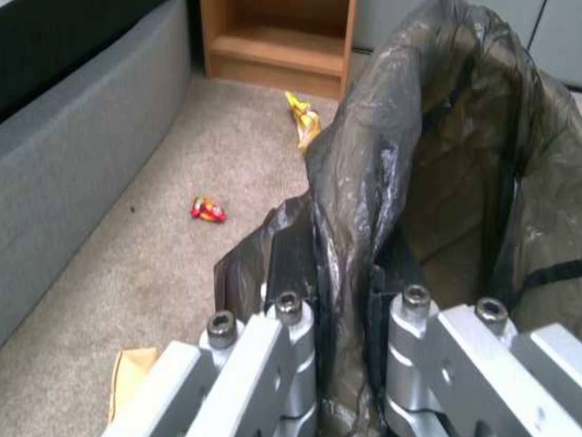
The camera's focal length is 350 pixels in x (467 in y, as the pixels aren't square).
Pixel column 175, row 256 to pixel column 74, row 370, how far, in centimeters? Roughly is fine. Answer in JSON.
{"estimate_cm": 17}
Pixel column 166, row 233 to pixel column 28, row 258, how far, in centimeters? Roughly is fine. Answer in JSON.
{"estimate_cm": 19}
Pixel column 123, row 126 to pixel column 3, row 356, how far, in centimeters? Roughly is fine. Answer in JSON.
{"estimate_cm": 30}
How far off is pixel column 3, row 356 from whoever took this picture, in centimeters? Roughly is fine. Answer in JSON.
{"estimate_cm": 43}
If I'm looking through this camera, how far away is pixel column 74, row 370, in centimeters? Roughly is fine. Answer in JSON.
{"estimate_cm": 43}
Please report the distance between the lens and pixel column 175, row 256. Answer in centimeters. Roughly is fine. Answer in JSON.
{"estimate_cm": 55}
